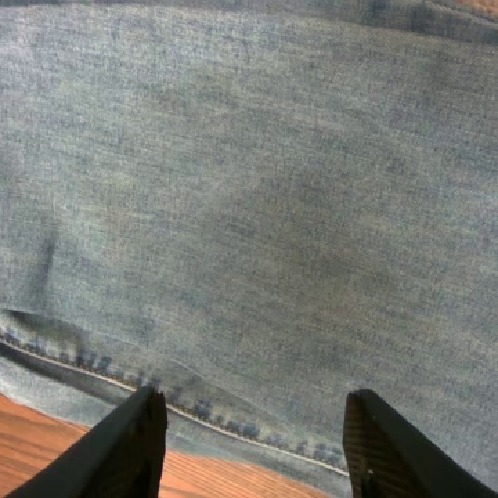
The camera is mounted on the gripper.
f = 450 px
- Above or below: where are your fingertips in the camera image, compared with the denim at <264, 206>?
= below
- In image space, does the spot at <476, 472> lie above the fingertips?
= no
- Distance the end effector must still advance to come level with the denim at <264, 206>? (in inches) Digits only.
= 4.8
